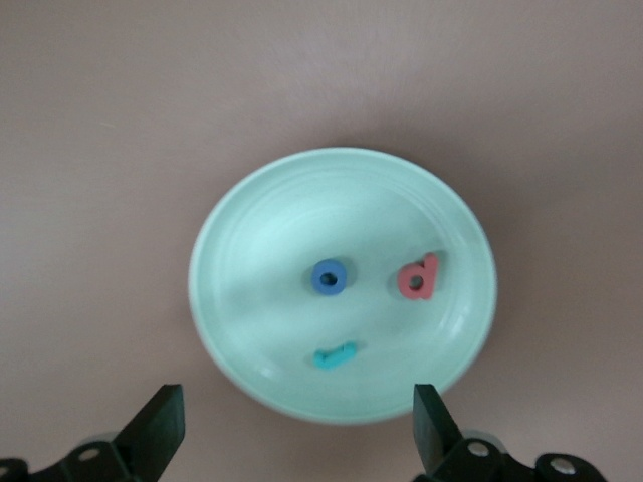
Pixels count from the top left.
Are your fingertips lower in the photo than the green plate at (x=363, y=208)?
Yes.
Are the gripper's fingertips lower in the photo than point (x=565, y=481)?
No.
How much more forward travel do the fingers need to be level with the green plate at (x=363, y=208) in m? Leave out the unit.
0.096
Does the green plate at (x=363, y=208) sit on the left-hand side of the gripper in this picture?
No.
